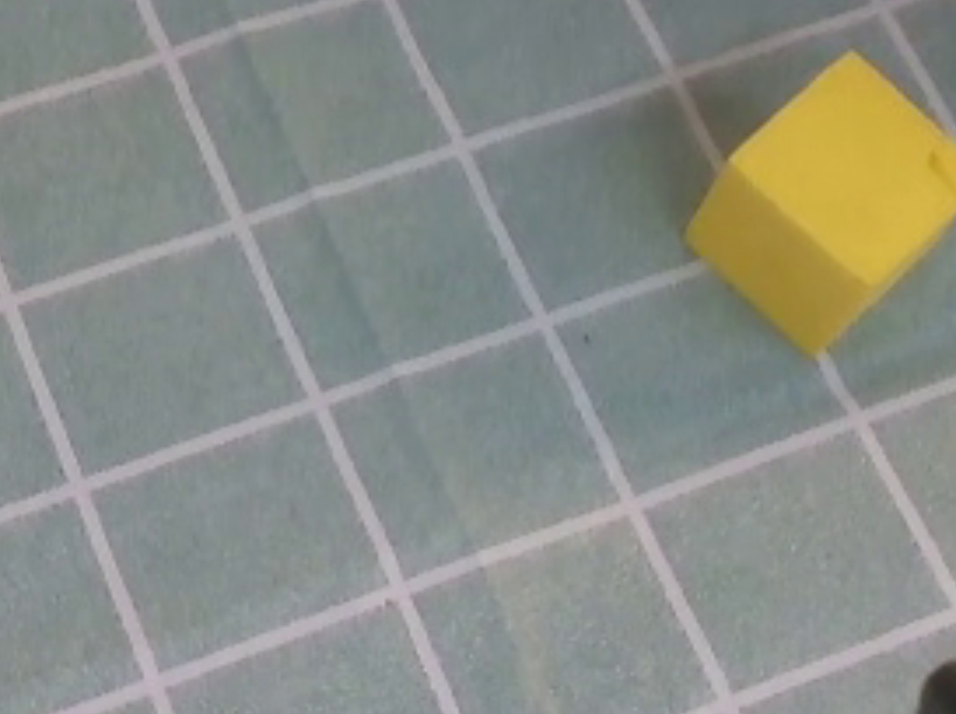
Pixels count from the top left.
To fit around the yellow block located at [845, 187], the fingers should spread 46 millimeters.
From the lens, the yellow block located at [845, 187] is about 386 millimeters away.
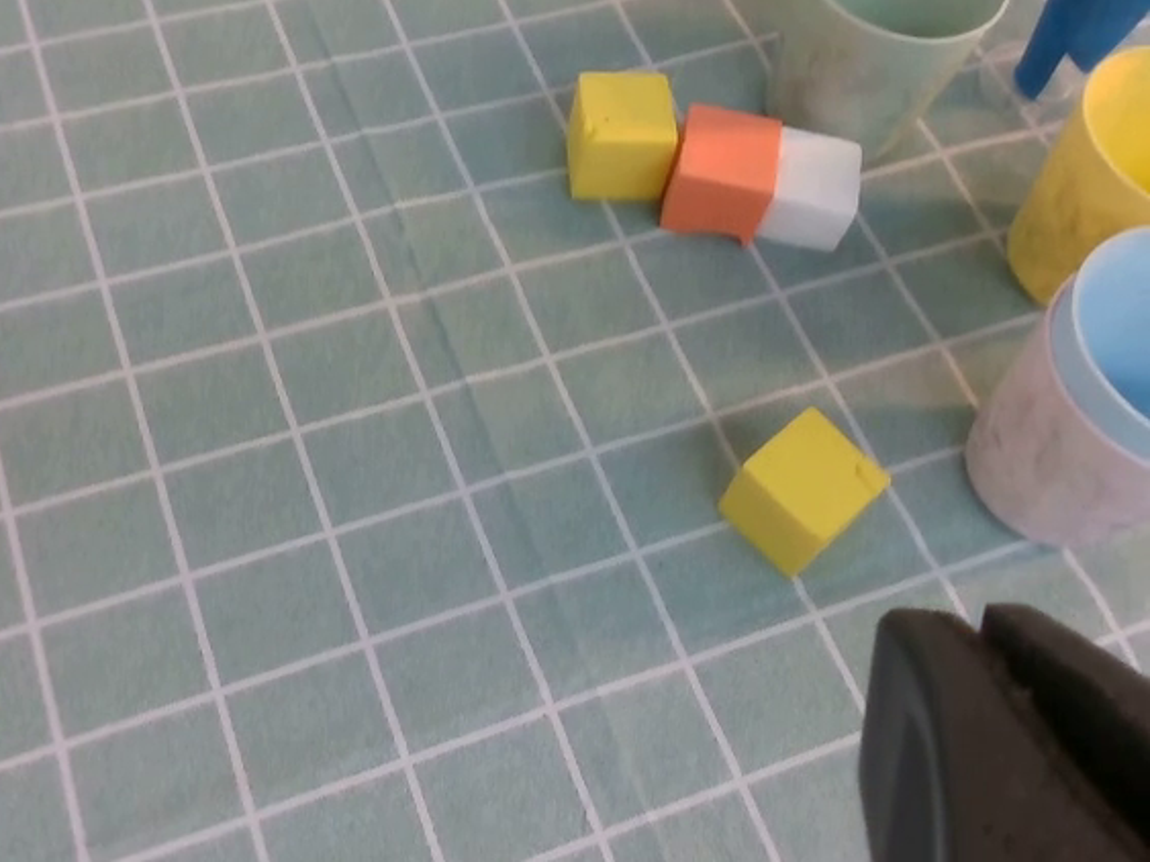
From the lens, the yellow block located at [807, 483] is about 397 millimeters away.
